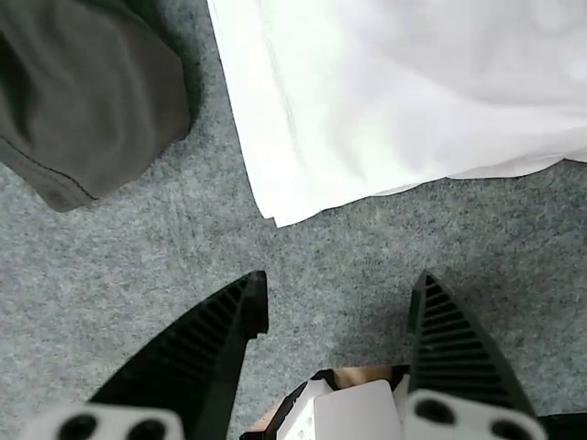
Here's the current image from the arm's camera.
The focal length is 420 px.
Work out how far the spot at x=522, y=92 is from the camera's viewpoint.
17.1 centimeters
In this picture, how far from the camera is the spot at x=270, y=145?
18.7 centimeters
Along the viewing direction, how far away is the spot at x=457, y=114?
17.5 centimeters
